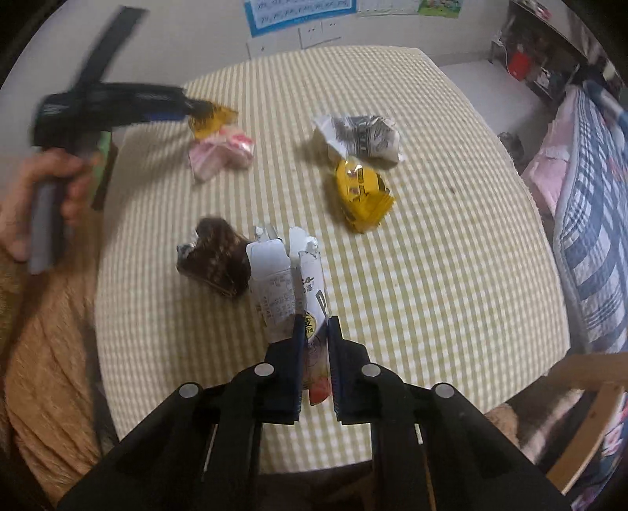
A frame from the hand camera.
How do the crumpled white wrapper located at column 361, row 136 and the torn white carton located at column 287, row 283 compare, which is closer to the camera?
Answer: The torn white carton
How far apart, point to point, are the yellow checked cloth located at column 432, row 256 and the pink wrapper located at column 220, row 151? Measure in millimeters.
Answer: 215 millimeters
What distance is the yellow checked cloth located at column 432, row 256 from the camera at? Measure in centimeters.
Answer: 18.9 centimeters
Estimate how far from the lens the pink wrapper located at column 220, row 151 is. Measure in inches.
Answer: 7.9 inches
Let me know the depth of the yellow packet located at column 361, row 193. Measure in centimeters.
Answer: 17.6 centimeters
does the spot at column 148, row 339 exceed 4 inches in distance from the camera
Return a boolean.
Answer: True
